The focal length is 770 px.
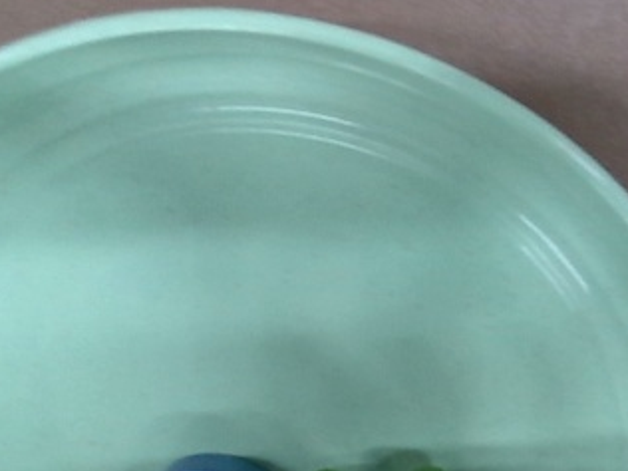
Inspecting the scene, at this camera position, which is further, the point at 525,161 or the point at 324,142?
the point at 324,142

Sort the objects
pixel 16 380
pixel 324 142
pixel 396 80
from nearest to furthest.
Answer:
pixel 396 80, pixel 324 142, pixel 16 380

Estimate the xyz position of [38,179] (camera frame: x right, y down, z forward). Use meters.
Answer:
(-0.054, -0.011, 0.163)

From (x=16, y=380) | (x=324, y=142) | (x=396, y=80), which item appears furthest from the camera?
(x=16, y=380)

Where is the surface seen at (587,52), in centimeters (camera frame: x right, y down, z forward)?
(5.2, -3.5, 14.1)

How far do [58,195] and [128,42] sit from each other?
0.043 meters

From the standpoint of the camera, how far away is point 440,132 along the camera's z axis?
137 millimetres

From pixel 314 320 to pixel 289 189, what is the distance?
2.8cm

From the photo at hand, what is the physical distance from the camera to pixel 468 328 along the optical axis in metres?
0.153

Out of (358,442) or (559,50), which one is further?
(358,442)

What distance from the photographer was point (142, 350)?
6.70 inches

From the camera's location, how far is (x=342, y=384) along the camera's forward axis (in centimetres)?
16.2

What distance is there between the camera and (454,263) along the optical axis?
150 mm

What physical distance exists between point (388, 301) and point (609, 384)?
47 mm

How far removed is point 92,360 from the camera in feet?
0.568

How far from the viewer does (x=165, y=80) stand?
14.7cm

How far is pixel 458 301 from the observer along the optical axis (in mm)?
152

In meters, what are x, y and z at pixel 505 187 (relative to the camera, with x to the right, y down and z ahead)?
(0.035, -0.009, 0.139)

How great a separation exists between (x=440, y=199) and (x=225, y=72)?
0.151 feet

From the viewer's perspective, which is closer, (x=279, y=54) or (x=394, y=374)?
(x=279, y=54)

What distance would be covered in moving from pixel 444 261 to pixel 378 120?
31mm

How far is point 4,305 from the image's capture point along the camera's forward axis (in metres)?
0.174

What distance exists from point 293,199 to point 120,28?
0.045m
